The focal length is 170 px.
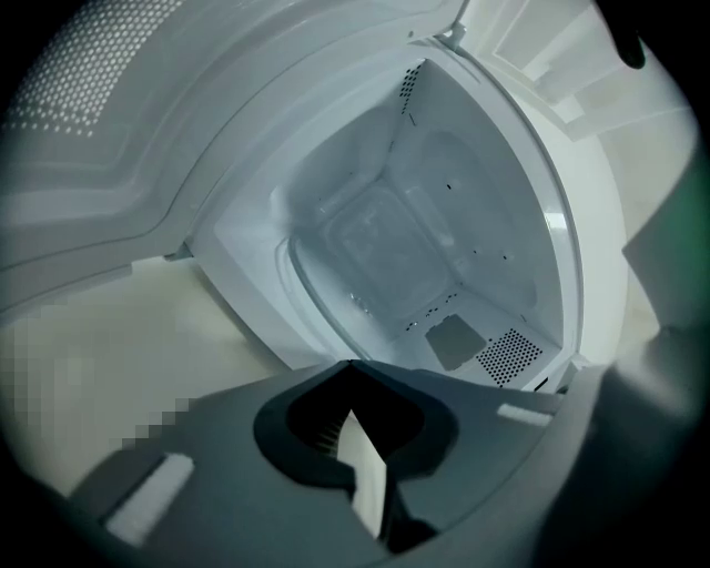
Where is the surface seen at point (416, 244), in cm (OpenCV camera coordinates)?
(13.4, -7.8, 33.3)

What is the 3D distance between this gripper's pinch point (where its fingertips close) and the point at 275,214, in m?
0.155

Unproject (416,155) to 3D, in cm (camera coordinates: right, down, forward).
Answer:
(7.7, -15.2, 16.7)

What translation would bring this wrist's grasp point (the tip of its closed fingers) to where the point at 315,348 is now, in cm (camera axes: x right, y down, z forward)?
(-3.4, -0.6, 0.2)

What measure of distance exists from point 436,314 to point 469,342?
107 mm

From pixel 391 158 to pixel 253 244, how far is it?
221mm

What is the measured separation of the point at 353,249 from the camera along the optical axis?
13.60 inches

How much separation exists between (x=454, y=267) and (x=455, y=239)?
0.079 meters

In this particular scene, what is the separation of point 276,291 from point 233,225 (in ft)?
0.180

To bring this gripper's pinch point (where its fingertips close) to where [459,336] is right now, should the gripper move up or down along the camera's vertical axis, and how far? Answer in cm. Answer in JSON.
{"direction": "down", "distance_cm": 3.3}

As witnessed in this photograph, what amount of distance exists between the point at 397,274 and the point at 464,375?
23.0cm

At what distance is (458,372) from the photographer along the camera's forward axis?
18.5 cm

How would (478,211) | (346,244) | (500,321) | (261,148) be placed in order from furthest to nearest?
(346,244)
(500,321)
(478,211)
(261,148)

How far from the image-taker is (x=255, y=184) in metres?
0.087

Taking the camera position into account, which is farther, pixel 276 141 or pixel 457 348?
pixel 457 348

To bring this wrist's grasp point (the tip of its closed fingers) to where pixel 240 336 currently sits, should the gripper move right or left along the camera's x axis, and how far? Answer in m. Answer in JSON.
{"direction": "left", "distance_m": 0.093}

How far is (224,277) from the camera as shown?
9.5 cm

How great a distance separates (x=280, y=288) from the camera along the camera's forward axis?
0.390 feet

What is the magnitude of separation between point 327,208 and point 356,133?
0.538ft

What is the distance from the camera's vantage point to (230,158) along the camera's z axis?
6.3 centimetres

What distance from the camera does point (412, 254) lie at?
34.0 cm

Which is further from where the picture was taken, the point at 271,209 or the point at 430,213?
the point at 430,213

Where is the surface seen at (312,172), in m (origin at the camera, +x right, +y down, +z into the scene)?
(-0.043, -0.117, 0.158)

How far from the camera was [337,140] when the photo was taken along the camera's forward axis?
129 mm

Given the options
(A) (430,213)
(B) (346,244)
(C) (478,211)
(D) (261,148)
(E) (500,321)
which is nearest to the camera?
(D) (261,148)

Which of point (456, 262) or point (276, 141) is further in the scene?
point (456, 262)

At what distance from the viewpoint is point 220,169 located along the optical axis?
6.3cm
